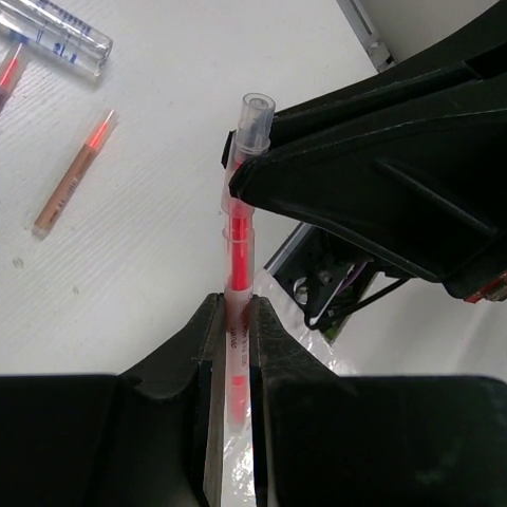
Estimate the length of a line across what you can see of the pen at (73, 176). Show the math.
Actual size ≈ 12.2 cm
Endpoints: (36, 236), (114, 111)
Apparent size = √((114 - 36)² + (236 - 111)²) = 147 px
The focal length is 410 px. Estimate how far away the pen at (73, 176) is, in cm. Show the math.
Distance = focal length × actual size / apparent size = 410 × 12.2 / 147 = 34.0 cm
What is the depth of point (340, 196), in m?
0.115
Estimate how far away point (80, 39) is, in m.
0.313
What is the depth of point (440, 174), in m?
0.118
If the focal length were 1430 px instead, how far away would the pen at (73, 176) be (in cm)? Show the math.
Distance = focal length × actual size / apparent size = 1430 × 12.2 / 147 = 118.7 cm
